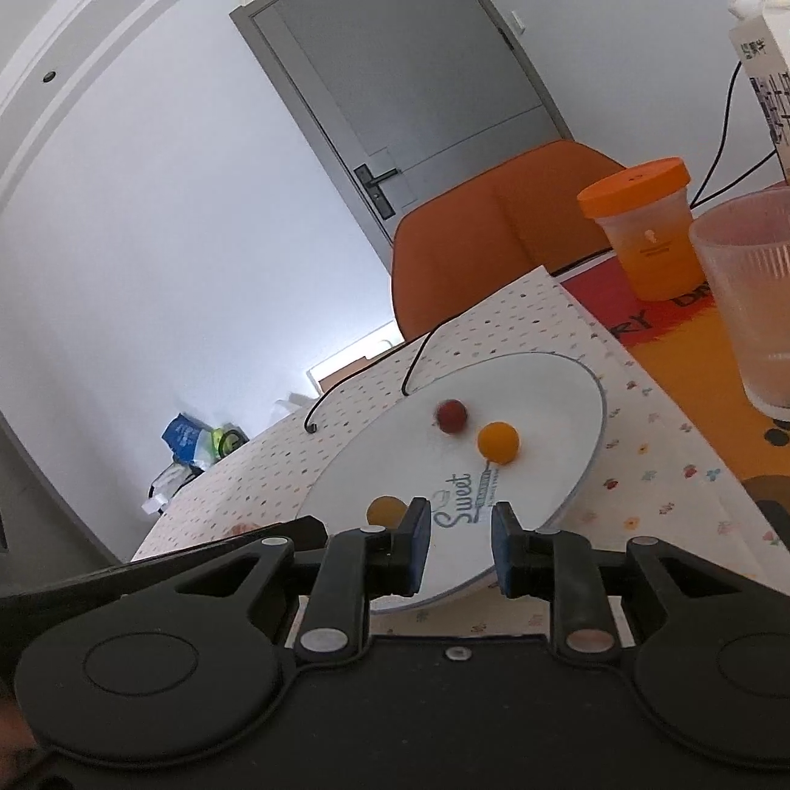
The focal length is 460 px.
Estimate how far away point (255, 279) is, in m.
1.67
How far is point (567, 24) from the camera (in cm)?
91.4
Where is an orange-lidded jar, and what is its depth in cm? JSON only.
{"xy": [639, 204], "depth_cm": 30.6}
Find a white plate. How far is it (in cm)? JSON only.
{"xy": [548, 396], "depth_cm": 27.5}
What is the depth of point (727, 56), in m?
0.51
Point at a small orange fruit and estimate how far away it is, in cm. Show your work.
Pixel: (498, 442)
Endpoints: (484, 427), (514, 458)
Span in the image = √((514 − 484)² + (458 − 427)²) = 43 px
Real span ≈ 2.6 cm
Depth = focal length × real span ÷ span in the image = 460 × 2.6 ÷ 43 = 27.8 cm
